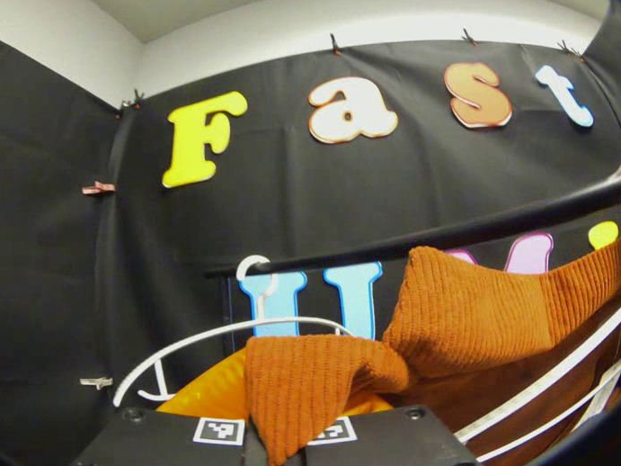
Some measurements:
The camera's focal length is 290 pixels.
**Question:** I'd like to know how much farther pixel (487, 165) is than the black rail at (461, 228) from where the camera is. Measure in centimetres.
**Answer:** 40.2 cm

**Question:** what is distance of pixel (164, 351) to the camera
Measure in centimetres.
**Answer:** 24.6 cm

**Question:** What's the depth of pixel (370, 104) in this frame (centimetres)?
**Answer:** 67.4 cm

